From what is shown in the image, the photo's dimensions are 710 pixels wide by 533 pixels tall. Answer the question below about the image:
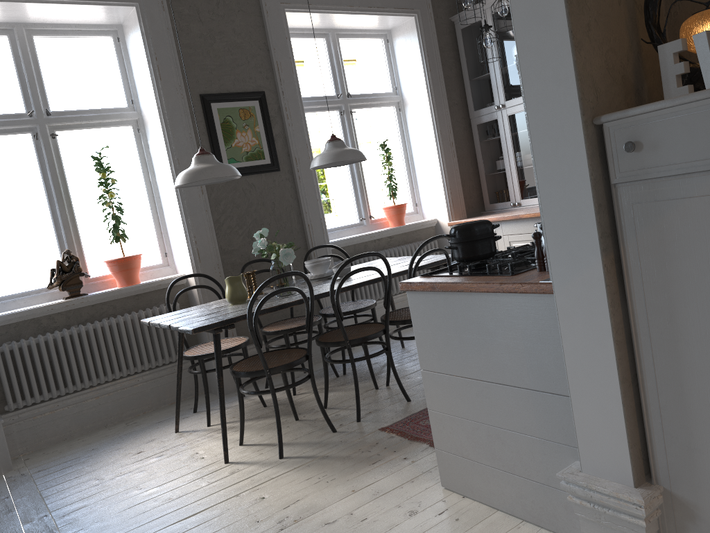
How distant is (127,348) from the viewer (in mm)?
4212

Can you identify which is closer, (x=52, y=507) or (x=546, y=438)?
(x=546, y=438)

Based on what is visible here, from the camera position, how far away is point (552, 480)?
6.51 ft

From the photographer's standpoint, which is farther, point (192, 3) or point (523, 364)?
point (192, 3)

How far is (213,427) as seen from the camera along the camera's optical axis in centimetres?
375

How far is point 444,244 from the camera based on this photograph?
5.97 m

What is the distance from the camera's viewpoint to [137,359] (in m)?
4.25

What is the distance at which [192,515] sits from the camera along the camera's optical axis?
104 inches

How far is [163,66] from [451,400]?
3.24 metres

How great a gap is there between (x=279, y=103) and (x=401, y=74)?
5.30 ft

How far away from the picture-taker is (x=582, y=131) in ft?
5.17

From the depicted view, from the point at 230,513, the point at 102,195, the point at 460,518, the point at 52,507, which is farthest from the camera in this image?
the point at 102,195

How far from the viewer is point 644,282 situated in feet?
5.17

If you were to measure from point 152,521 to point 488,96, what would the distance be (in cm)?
454

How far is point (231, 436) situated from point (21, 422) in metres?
1.47

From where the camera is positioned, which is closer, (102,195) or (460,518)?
(460,518)

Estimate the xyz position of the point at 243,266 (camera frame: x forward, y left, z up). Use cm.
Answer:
(442, 100, 0)

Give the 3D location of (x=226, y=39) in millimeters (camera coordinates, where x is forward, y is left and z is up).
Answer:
(4565, 1153, 1683)

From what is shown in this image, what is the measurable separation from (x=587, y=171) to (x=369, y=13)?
168 inches

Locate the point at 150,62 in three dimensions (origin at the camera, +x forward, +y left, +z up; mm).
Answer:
(4214, 1583, 1401)

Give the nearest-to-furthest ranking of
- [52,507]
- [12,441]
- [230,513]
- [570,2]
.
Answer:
1. [570,2]
2. [230,513]
3. [52,507]
4. [12,441]

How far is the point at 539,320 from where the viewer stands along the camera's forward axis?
1.89 m

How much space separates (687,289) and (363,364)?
130 inches
